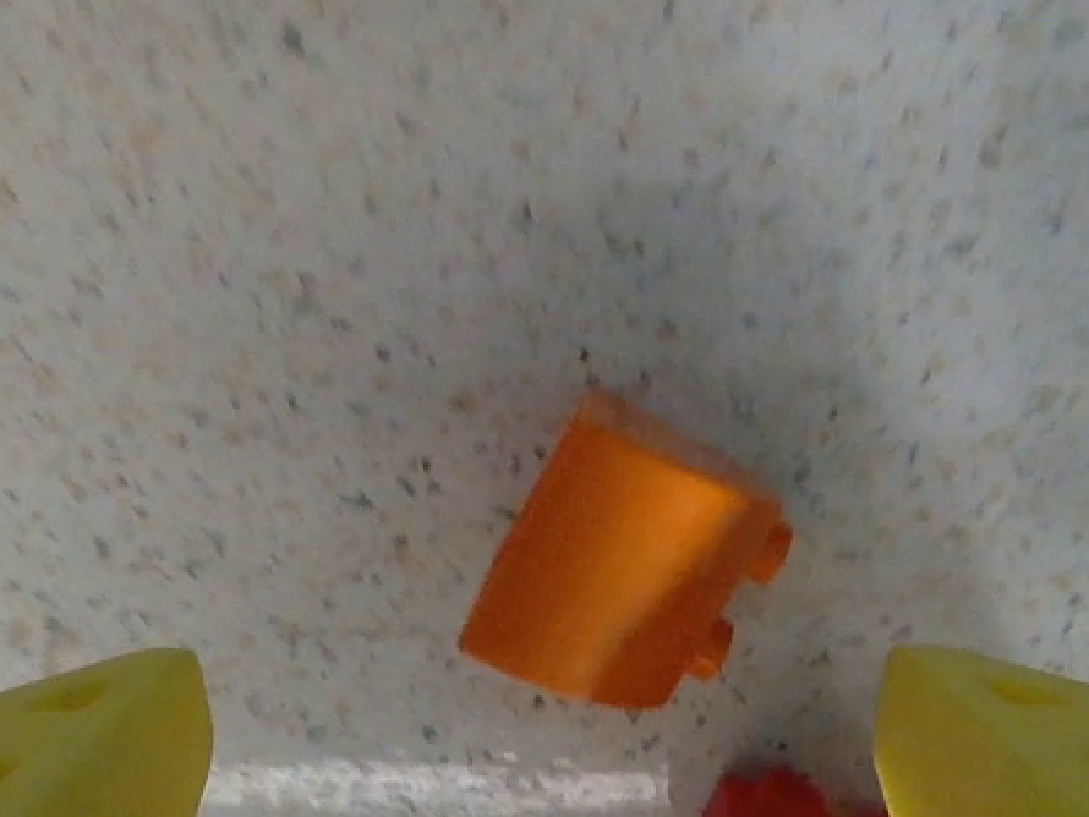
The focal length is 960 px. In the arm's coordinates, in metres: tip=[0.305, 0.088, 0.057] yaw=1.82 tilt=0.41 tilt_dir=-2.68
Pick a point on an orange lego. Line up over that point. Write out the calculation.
Orange lego: pixel (637, 532)
Going straight down, the gripper lands at: (553, 626)
Offset right in the picture ≈ 0.010 m
Offset up in the picture ≈ 0.011 m
Picture right, in the arm's axes = (cos(yaw), sin(yaw)) = (cos(1.82), sin(1.82)) = (-0.247, 0.969)
Picture up, in the arm's axes = (-sin(yaw), cos(yaw)) = (-0.969, -0.247)
Move = offset right × picture right + offset up × picture up = 0.010 × (-0.247, 0.969) + 0.011 × (-0.969, -0.247) = (-0.013, 0.007) m
New position = tip + move = (0.305, 0.088) + (-0.013, 0.007) = (0.292, 0.095) m
Distance to move = √((-0.013)² + 0.007²) = 0.015 m
Lined up before moving (within 0.02 m)? 0.015 < 0.02, so yes
